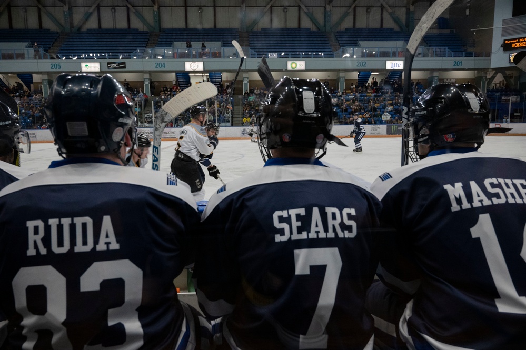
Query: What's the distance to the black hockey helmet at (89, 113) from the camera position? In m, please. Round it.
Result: 1.3 meters
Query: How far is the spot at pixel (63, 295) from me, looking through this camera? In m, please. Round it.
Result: 1.2 meters
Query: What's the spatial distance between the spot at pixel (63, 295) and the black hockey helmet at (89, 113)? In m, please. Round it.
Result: 0.5 meters
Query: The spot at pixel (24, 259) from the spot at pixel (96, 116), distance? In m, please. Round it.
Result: 0.4 meters
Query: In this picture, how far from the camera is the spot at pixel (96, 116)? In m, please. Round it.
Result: 1.3 meters
